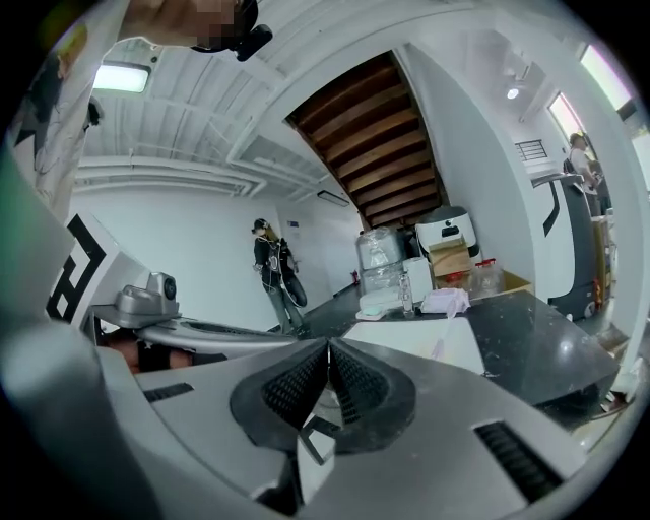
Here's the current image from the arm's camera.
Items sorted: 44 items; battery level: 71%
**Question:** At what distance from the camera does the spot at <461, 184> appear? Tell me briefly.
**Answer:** Around 1.23 metres.

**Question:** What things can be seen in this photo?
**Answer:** There are gripper jaws, a dark countertop with containers and a small cardboard box on it, a pale cloth, people, white walls and ceiling pipes.

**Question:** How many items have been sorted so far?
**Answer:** So far, 44 items have been sorted.

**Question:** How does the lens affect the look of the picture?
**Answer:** The wide fisheye lens bends straight lines and leaves the corners dark.

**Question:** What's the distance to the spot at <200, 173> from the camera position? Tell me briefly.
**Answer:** The depth is 1.48 metres.

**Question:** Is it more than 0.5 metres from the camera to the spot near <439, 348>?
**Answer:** No.

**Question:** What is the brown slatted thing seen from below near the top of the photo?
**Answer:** The underside of a staircase

